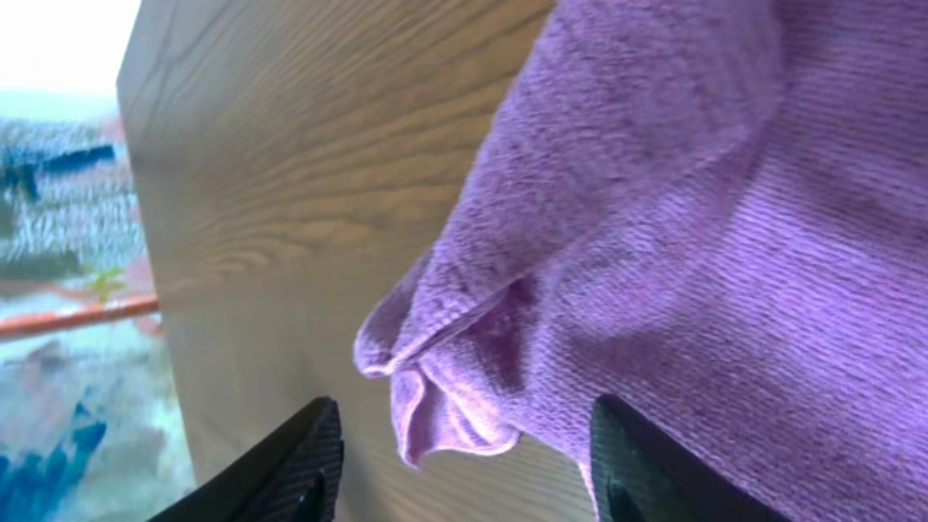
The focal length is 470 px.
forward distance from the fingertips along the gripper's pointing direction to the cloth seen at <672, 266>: 6cm
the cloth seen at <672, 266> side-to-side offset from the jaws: Right by 6cm
